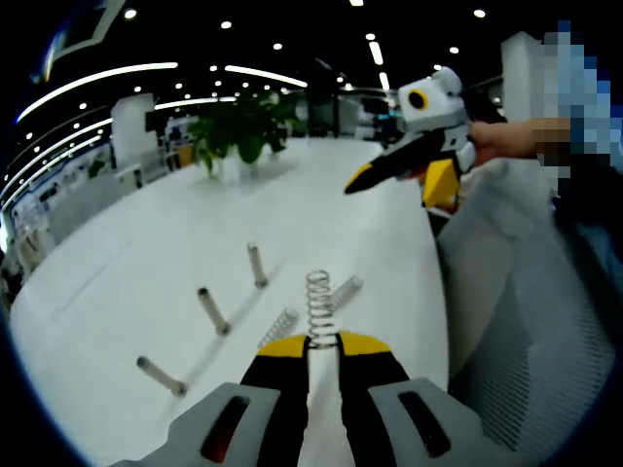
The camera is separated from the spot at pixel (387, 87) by 431.7 cm.
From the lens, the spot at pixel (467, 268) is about 21.8 cm away.
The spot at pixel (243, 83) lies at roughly 423.1 cm from the camera.
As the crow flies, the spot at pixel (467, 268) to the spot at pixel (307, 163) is 70.0 cm.
